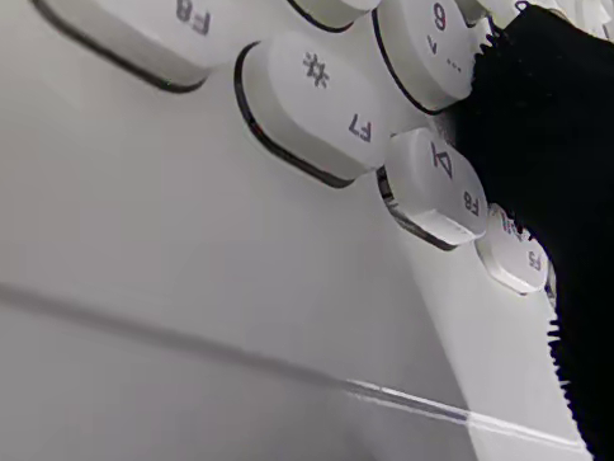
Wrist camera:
point (152,280) depth value: 60 millimeters
sensor-to-point (345,348) distance: 76 millimeters
closer: point (404,398) or point (51,222): point (51,222)
point (291,382) camera distance: 69 millimeters
point (420,183) to point (51,222) dist: 49 millimeters
Euclidean point (291,382)–point (393,48): 49 millimeters
